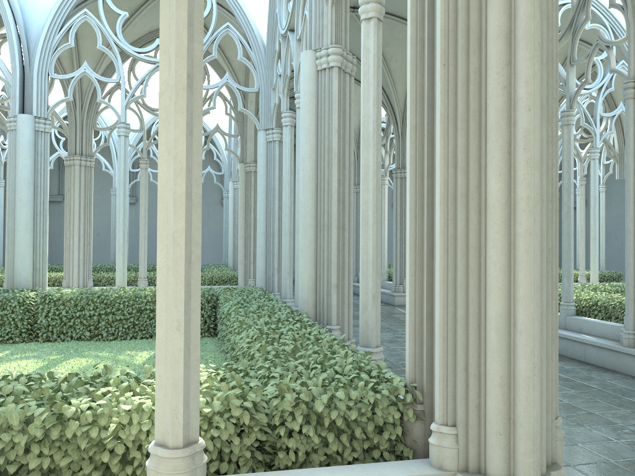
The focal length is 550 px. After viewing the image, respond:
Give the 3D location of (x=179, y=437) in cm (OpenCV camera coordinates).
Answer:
(-62, 91, 249)

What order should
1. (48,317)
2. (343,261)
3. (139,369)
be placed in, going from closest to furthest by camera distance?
(343,261) → (139,369) → (48,317)

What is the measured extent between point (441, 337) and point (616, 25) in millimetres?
13103

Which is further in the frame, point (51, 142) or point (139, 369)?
point (51, 142)

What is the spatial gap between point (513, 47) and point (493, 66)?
0.42 feet

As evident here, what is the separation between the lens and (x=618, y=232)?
2497 centimetres

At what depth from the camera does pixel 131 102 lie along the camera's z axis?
10563mm

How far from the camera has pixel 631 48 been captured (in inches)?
303

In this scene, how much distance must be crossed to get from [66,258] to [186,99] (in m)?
13.5

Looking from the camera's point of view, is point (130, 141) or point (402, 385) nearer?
point (402, 385)

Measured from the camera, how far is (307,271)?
6.53 m

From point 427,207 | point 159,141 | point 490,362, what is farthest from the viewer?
point 427,207

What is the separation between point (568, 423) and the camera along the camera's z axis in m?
5.41

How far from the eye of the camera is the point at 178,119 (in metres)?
2.51

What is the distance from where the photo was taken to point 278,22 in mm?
9813

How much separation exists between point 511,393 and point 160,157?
6.70ft

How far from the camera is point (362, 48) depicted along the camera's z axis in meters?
5.09

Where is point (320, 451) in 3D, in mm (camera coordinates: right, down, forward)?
(19, 1205, 3102)

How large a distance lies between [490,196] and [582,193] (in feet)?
56.6

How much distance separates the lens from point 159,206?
2554 millimetres

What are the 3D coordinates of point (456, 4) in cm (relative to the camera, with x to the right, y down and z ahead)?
(72, -122, 286)

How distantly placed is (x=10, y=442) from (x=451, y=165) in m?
2.62

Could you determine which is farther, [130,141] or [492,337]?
[130,141]
